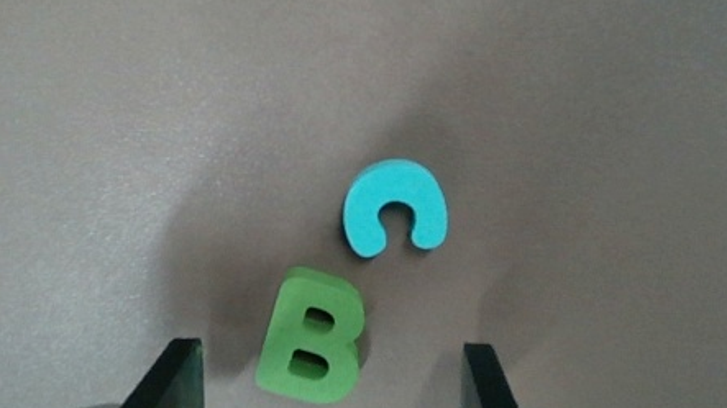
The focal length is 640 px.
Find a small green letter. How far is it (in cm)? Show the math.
Location: (309, 358)
Opposite edges: (300, 398), (333, 276)
Size in pixels = sqrt((333 - 300)^2 + (398 - 276)^2) = 126 px
Actual size: about 3.2 cm
Distance from the camera = focal length * actual size / size in pixels = 640 * 3.2 / 126 = 16.3 cm
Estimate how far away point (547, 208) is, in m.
0.159
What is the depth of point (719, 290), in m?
0.163
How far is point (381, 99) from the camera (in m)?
0.155
